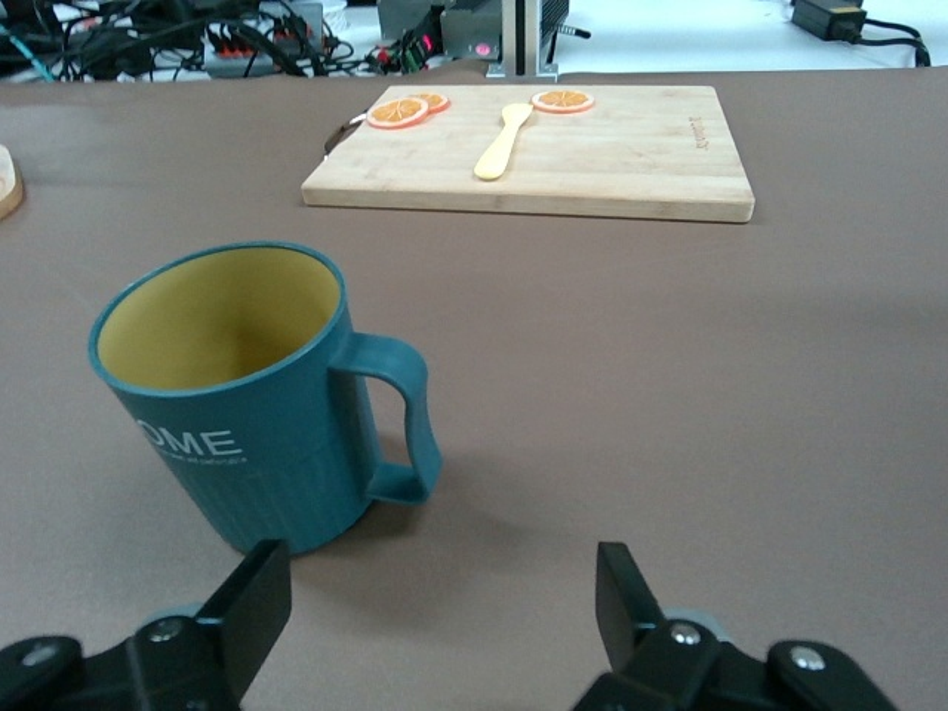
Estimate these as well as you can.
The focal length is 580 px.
[request] i need the depth for the teal-blue cup
Use millimetres. No need to be exact. Just the number.
[reply] 238
[request] Check the length of the teal-blue cup. Use millimetres. No need to be exact. Just the number.
[reply] 119
[request] Grasp planning: width of the teal-blue cup? Use millimetres. No need to be exact. Just the number.
[reply] 77
